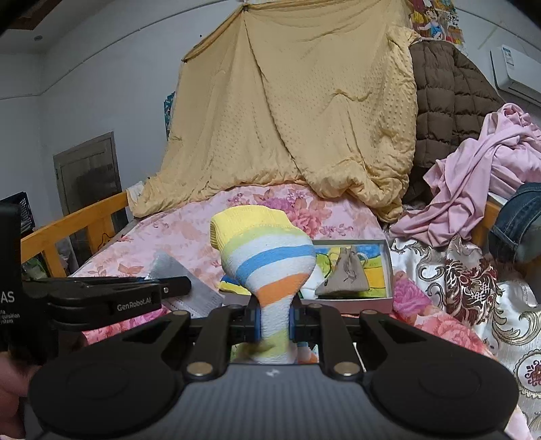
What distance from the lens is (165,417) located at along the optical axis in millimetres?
37

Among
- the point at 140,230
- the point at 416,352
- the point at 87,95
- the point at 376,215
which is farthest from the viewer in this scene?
the point at 87,95

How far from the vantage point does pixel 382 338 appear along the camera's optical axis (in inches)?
2.66

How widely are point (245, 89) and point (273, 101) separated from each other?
6.05 inches

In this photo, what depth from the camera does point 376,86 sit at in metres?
0.813

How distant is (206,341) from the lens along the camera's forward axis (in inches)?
2.72

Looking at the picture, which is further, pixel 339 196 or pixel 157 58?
pixel 157 58

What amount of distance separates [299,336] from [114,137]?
1.916 meters

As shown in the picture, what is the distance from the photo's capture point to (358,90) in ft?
3.022

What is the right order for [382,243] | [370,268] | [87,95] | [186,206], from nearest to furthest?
1. [370,268]
2. [382,243]
3. [186,206]
4. [87,95]

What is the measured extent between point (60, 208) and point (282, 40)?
7.803 ft

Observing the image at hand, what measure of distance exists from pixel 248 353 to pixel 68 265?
258.2cm

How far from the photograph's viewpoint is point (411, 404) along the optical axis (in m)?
0.038

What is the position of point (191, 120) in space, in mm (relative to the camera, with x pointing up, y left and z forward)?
(602, 432, 1163)

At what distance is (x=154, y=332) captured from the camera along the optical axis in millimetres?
74

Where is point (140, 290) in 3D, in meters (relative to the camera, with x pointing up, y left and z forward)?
(-0.038, 0.092, 0.153)

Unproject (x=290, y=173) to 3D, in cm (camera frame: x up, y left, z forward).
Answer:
(22.5, -5.9, 89.0)

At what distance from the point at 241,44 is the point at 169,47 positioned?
0.561 meters

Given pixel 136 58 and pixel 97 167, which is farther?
pixel 97 167

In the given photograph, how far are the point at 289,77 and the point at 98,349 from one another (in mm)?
1220

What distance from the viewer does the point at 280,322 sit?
10.7 centimetres

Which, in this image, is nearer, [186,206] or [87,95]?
[186,206]

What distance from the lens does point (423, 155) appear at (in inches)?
26.62
